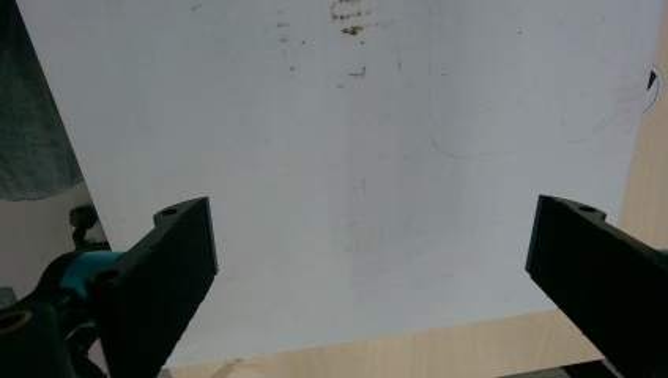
For the spot at x=651, y=219 and the bare sheet at x=355, y=196, how much farther from the camera is the first? 7.1 centimeters.
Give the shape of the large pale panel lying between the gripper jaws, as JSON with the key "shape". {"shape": "rectangular"}
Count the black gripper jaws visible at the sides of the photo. Two jaws
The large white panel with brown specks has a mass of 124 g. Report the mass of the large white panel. The large white panel has a mass of 124 g.
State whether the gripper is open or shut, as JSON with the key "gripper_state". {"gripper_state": "open"}
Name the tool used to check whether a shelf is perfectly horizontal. A spirit level
